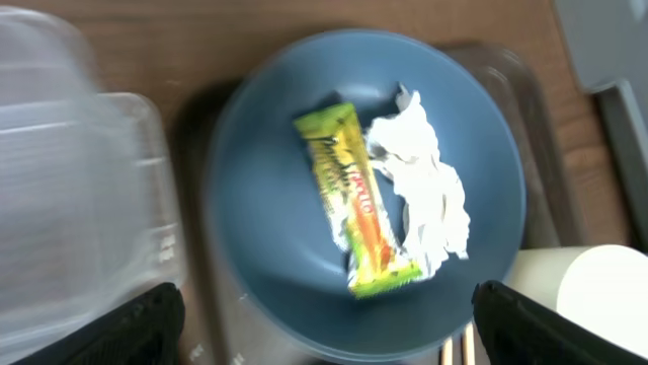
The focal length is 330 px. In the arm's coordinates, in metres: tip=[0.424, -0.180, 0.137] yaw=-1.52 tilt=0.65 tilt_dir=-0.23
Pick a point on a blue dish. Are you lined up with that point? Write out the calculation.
Blue dish: at (262, 183)
Spot straight below the gripper: (284, 265)
Offset right in the picture ≈ -0.016 m
Offset up in the picture ≈ 0.054 m
Picture right, in the arm's axes = (cos(yaw), sin(yaw)) = (cos(-1.52), sin(-1.52)) = (0.051, -0.999)
Picture up, in the arm's axes = (-sin(yaw), cos(yaw)) = (0.999, 0.051)
Move = offset right · picture right + offset up · picture up = -0.016 · (0.051, -0.999) + 0.054 · (0.999, 0.051) = (0.053, 0.019) m
New position = tip + move = (0.424, -0.180) + (0.053, 0.019) = (0.477, -0.161) m
Distance to move = √(0.053² + 0.019²) = 0.056 m
Lined up (within 0.02 m)? 0.056 ≥ 0.02, so no
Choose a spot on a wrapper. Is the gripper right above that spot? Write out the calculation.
Wrapper: at (356, 203)
Spot straight below the gripper: (284, 265)
Offset right in the picture ≈ 0.045 m
Offset up in the picture ≈ 0.041 m
Picture right, in the arm's axes = (cos(yaw), sin(yaw)) = (cos(-1.52), sin(-1.52)) = (0.051, -0.999)
Picture up, in the arm's axes = (-sin(yaw), cos(yaw)) = (0.999, 0.051)
Move = offset right · picture right + offset up · picture up = 0.045 · (0.051, -0.999) + 0.041 · (0.999, 0.051) = (0.043, -0.043) m
New position = tip + move = (0.424, -0.180) + (0.043, -0.043) = (0.467, -0.223) m
Distance to move = √(0.043² + (-0.043)²) = 0.061 m
Lined up (within 0.02 m)? 0.061 ≥ 0.02, so no
